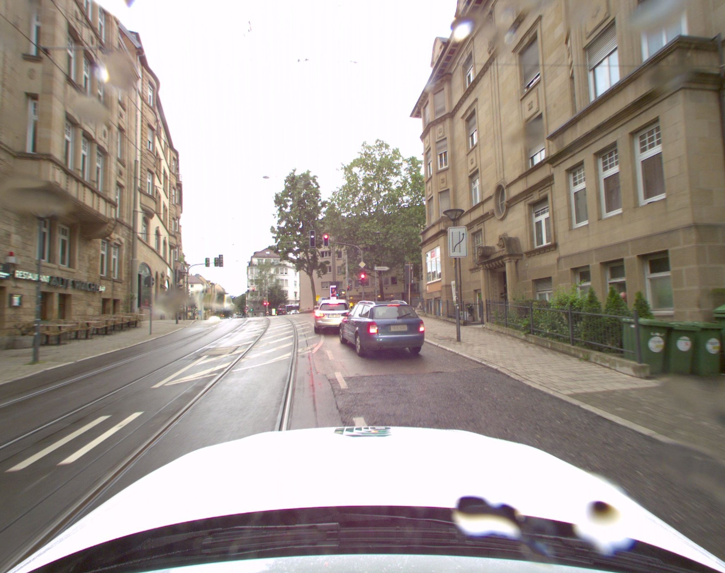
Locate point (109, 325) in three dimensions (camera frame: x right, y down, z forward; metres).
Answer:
(-11.84, 1.82, 15.90)

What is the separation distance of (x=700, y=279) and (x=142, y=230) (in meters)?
30.3

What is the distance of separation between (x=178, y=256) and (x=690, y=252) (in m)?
44.0

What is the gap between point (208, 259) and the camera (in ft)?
117

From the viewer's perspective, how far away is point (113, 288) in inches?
758

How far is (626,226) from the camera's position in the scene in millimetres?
9182

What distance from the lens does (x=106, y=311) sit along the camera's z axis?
1872 centimetres

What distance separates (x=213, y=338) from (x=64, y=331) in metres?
5.49

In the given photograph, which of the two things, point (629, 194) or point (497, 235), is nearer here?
point (629, 194)

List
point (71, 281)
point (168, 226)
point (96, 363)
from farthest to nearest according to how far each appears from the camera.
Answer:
point (168, 226) > point (71, 281) > point (96, 363)

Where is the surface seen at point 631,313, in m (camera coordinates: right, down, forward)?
(6.05, 0.61, 7.85)

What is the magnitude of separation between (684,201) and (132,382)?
40.2ft

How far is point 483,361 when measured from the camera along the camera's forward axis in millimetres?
7844

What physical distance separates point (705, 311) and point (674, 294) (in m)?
0.65

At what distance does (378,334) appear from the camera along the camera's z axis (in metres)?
8.55

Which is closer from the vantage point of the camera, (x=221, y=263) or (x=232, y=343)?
(x=232, y=343)

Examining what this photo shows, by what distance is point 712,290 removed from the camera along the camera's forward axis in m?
7.53

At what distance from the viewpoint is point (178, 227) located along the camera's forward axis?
4100cm

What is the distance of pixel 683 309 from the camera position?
25.6ft

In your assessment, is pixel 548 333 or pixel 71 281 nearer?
pixel 548 333

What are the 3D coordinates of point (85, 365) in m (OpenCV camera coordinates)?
(-7.42, 2.09, 9.07)

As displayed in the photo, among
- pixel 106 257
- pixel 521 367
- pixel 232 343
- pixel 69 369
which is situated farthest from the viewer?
pixel 106 257

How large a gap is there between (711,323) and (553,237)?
698cm
